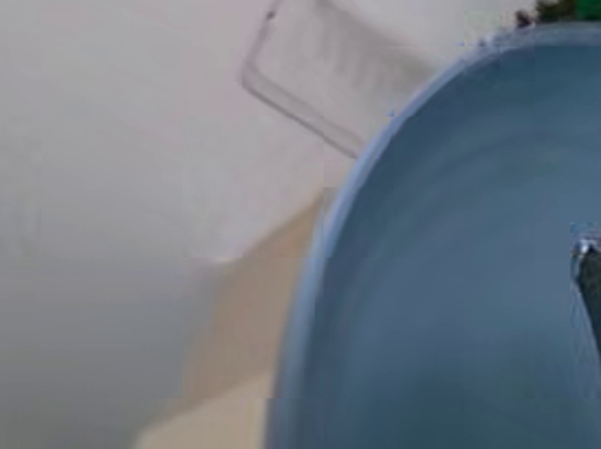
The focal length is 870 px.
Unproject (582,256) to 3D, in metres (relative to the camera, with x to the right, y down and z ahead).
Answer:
(0.033, 0.004, 0.108)

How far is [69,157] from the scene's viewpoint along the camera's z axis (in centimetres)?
82.7

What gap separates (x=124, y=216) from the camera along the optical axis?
872 millimetres

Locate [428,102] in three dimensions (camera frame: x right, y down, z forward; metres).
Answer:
(0.020, -0.020, 0.144)

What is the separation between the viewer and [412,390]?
0.149 metres

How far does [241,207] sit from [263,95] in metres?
0.248

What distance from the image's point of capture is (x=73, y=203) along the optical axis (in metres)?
0.875

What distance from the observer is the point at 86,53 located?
0.739 meters

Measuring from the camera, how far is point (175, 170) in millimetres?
813

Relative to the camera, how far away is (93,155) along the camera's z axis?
0.818m

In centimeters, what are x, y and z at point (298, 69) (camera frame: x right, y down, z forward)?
(-0.2, -10.9, 61.1)

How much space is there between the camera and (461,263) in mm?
166

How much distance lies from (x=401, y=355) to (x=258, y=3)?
0.561 metres

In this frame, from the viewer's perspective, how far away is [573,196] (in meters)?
0.180
